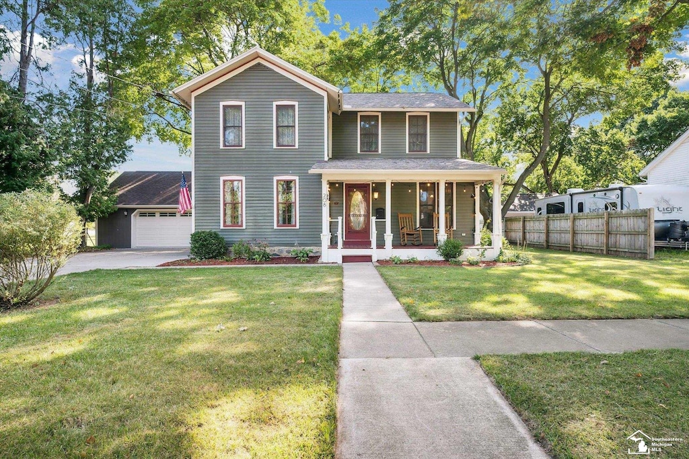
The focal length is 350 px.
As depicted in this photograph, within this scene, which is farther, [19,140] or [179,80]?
[179,80]

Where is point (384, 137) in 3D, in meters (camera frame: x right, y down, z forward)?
(1.71, -3.93, 14.95)

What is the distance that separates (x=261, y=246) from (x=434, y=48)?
15.1 meters

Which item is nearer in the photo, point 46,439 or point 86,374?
point 46,439

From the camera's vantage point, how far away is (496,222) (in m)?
12.5

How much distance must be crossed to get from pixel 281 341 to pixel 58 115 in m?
20.7

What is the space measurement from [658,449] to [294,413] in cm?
239

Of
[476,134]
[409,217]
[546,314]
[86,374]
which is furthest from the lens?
[476,134]

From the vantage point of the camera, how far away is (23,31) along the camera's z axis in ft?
56.2

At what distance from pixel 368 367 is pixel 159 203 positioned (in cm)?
2150

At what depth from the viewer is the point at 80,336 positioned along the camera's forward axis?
433 cm

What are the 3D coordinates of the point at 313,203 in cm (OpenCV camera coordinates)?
(-118, -98, 1349)

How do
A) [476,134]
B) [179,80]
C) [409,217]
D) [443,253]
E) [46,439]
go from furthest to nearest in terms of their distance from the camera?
[476,134], [179,80], [409,217], [443,253], [46,439]

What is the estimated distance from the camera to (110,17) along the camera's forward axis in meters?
19.3

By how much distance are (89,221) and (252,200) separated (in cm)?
1267

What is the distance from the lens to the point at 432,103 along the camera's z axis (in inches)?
594

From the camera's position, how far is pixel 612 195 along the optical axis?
50.3 feet

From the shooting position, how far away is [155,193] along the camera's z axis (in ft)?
73.0

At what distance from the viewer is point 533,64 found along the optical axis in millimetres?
19047

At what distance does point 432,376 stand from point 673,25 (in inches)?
390

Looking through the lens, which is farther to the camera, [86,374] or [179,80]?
[179,80]

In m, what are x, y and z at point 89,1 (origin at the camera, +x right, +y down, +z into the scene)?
(-13.03, -11.64, 17.88)

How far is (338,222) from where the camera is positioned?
12.7 metres
